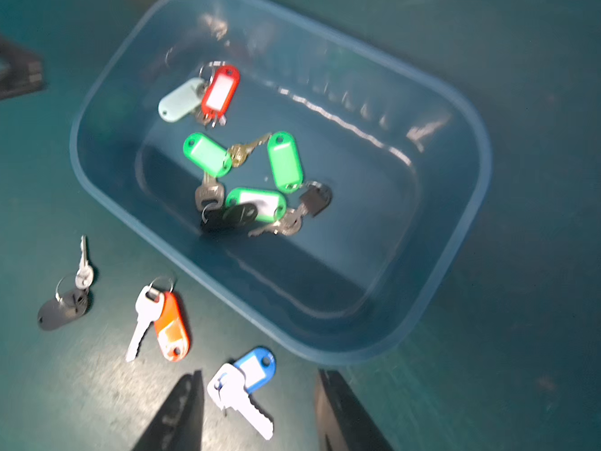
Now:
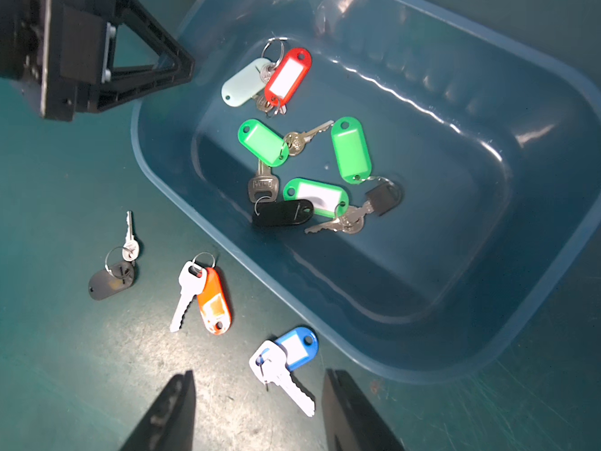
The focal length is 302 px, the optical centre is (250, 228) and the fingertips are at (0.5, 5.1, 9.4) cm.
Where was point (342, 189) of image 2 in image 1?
[280, 194]
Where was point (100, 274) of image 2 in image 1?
[50, 303]
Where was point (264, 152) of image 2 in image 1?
[208, 163]
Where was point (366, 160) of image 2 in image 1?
[298, 170]
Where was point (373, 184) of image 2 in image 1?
[305, 189]
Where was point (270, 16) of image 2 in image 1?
[205, 43]
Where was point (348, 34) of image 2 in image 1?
[278, 61]
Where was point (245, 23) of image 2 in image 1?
[185, 50]
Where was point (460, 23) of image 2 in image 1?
[366, 51]
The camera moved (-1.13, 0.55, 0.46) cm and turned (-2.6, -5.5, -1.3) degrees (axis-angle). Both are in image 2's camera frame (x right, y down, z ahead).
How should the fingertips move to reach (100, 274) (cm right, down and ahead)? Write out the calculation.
In image 1: (50, 303)
Lens distortion: small
With the camera's turn undone = (50, 303) rotated by (2.6, 5.5, 1.3) degrees = (90, 281)
Parallax in x = 90 - 100 = -10 px
Pixels from centre = 90 - 250 = -160 px
Depth = (focal length · move right - pixels from centre · move ahead) / parallax = (302 · (-1.13) - (-160) · 0.46) / (-10) = (-341.26 - (-73.6)) / (-10) = -267.66 / (-10) = 26.8 cm
Right of the camera ≈ -13.3 cm
Down from the camera ≈ 3.8 cm
Offset = (right, down, depth) - fingertips = (-13.3, 3.8, 26.8) - (0.5, 5.1, 9.4) = (-13.8, -1.3, 17.4) cm
If I closed now, would that point be between the fingertips? no
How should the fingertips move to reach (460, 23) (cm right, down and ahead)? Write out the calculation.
In image 1: (366, 51)
Lens distortion: small, but non-square pixels can throw off triangulation
Depth by eye ≈ 16.4 cm
Right of the camera ≈ 11.5 cm
Down from the camera ≈ -10.4 cm
Offset = (right, down, depth) - fingertips = (11.5, -10.4, 16.4) - (0.5, 5.1, 9.4) = (11.0, -15.5, 7.0) cm
If I closed now, would that point be between the fingertips? no
